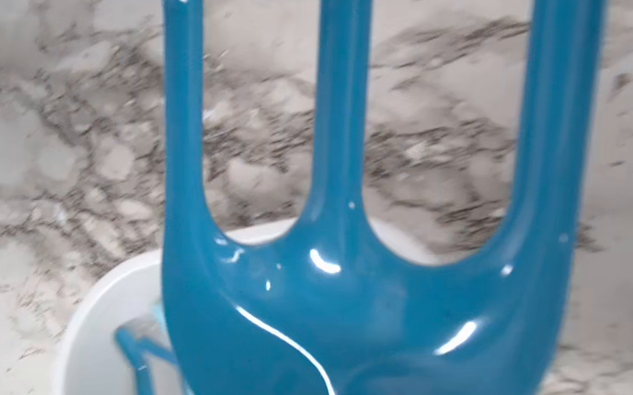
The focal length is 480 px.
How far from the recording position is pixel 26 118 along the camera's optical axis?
30.1 centimetres

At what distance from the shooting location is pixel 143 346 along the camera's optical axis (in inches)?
7.78

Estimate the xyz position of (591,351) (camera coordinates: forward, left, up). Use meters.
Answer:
(0.204, -0.118, -0.063)

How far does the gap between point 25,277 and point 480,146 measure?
0.849 ft

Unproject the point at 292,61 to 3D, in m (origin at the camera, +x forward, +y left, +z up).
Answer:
(0.273, 0.014, 0.067)

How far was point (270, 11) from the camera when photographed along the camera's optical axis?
0.28 metres

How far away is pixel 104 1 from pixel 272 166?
15.6cm

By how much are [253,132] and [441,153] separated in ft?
0.32

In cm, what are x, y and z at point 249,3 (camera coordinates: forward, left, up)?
(29.0, 3.9, 10.1)

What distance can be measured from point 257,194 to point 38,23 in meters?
0.19

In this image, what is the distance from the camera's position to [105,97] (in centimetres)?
29.3

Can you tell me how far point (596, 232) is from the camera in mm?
217

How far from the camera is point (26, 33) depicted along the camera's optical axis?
320 mm

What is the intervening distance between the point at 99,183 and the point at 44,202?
38mm

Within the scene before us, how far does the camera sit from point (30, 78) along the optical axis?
0.31m

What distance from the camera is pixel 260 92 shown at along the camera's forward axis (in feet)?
0.89

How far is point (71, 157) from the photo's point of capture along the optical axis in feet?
0.94

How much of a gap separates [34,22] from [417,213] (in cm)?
27.1
